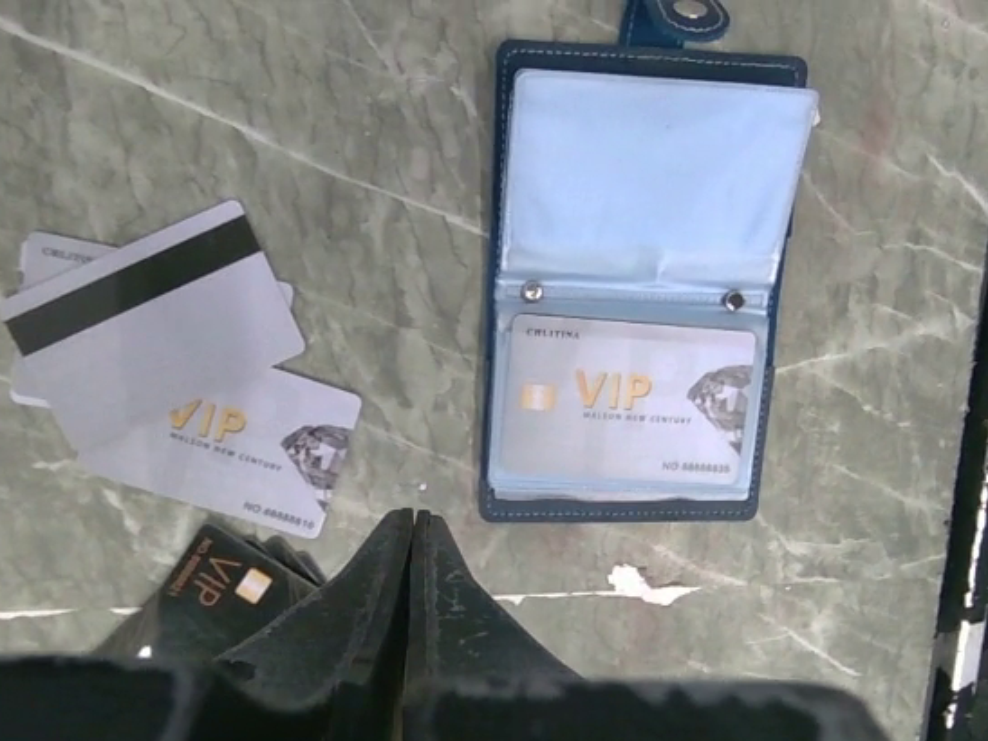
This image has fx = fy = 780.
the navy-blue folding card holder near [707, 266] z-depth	26.1 cm
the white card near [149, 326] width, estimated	5.2 cm
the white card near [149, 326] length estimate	8.7 cm
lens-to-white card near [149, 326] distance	25.7 cm
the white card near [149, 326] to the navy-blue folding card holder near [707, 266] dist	18.7 cm
